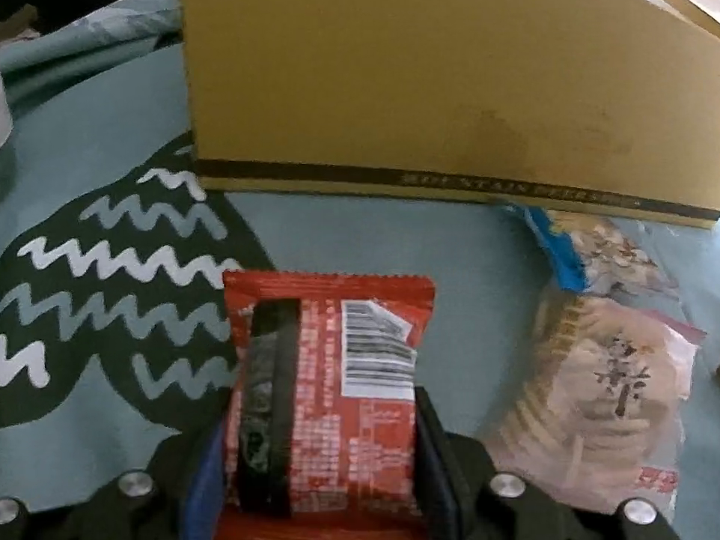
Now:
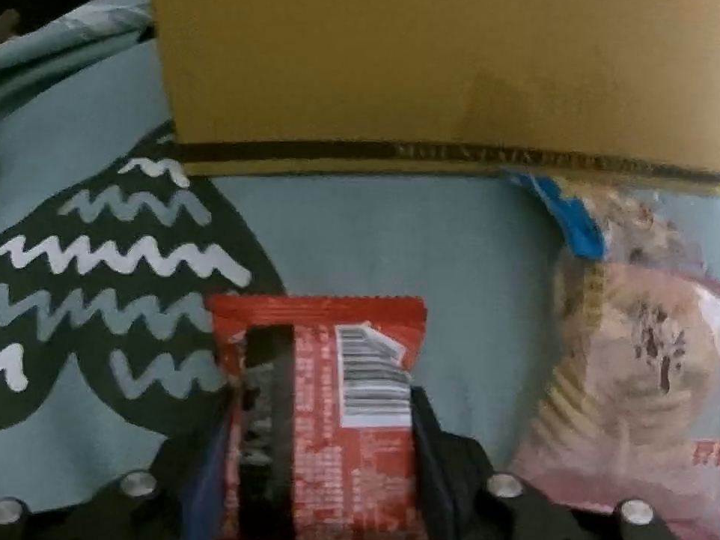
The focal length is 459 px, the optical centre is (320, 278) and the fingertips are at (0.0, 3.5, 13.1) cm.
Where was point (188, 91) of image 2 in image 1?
[209, 109]
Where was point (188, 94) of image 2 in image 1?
[210, 112]
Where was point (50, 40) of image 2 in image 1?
[70, 42]
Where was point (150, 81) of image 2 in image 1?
[168, 92]
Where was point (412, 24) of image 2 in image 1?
[425, 63]
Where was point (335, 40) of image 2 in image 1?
[353, 73]
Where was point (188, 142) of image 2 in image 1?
[207, 158]
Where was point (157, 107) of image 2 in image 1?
[176, 120]
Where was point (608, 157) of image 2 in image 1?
[599, 192]
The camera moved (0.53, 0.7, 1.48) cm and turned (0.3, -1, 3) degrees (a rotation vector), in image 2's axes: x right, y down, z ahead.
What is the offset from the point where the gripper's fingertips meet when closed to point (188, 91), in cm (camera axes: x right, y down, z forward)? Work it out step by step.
Same point in image 1: (209, 109)
Lens distortion: too large to triangulate
Estimated depth ≈ 15.4 cm
Right of the camera ≈ -4.9 cm
Down from the camera ≈ -6.9 cm
Offset = (right, down, depth) - fingertips = (-4.9, -6.9, 15.4) - (0.0, 3.5, 13.1) = (-4.9, -10.4, 2.3) cm
Between the fingers? no
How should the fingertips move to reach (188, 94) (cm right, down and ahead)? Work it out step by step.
Same point in image 1: (210, 112)
Lens distortion: too large to triangulate
Estimated depth ≈ 15.5 cm
Right of the camera ≈ -4.9 cm
Down from the camera ≈ -6.8 cm
Offset = (right, down, depth) - fingertips = (-4.9, -6.8, 15.5) - (0.0, 3.5, 13.1) = (-4.9, -10.3, 2.4) cm
Between the fingers? no
